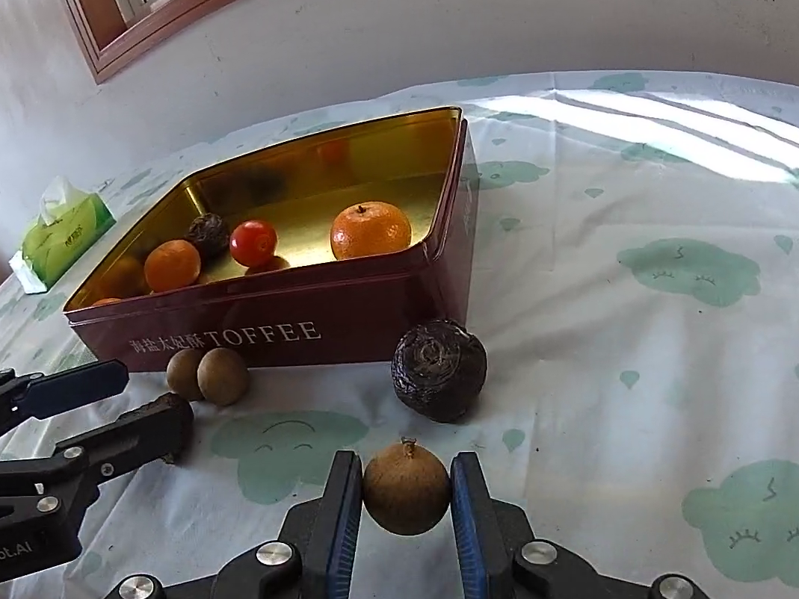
Which is nearer the left edge of the frame, the cloth-covered worktop seen at (744,364) or the small brown longan seen at (406,489)? -> the small brown longan
Moving the center of a region of interest from the cloth-covered worktop seen at (744,364) over to the small brown longan seen at (406,489), is the horizontal move to the right or left? -> left
